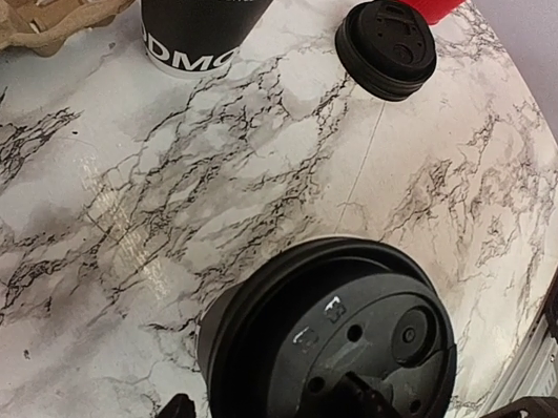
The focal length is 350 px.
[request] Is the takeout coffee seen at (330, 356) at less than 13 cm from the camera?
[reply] yes
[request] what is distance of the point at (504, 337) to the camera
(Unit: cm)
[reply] 29.2 cm
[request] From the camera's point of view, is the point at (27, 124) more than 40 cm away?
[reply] no
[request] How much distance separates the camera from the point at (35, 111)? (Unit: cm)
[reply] 17.8 cm
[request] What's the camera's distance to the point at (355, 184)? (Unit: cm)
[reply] 25.4 cm
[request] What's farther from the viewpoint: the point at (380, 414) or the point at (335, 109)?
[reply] the point at (335, 109)
